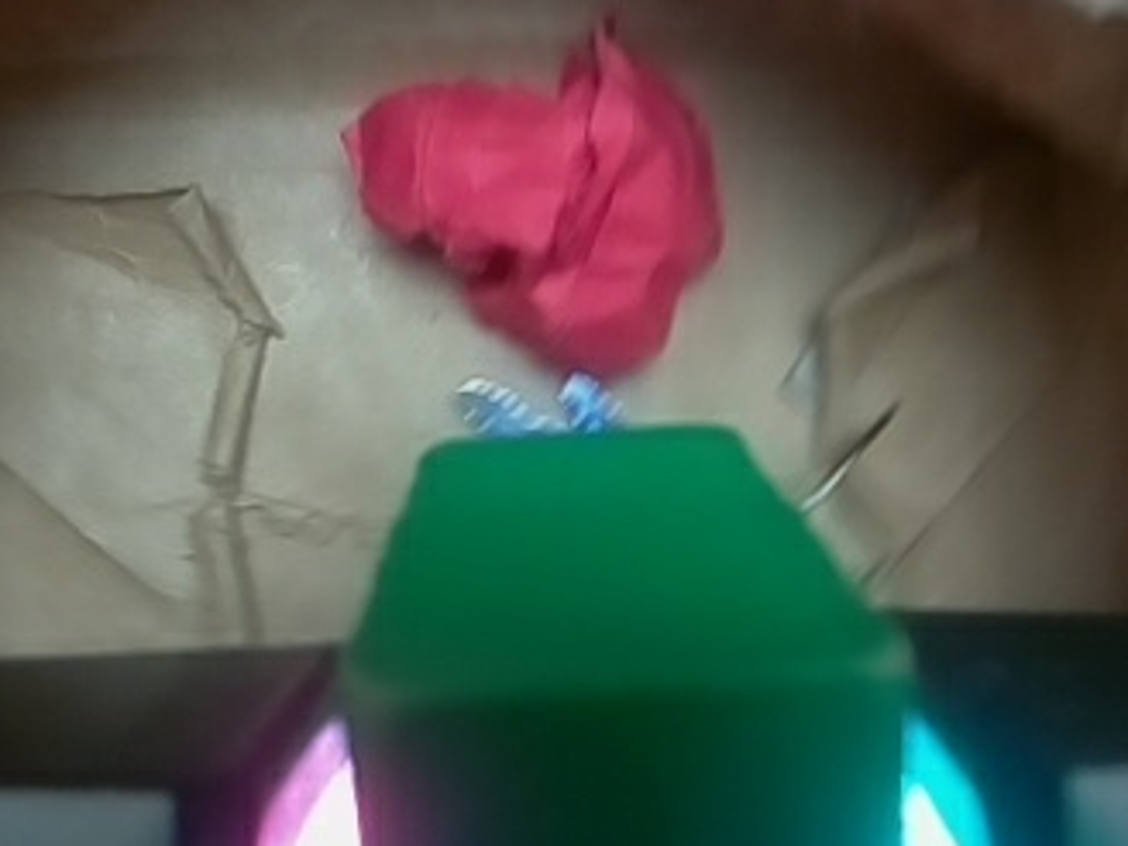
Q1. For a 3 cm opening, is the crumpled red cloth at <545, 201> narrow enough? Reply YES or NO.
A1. NO.

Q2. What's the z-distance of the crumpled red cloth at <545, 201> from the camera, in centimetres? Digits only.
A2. 15.5

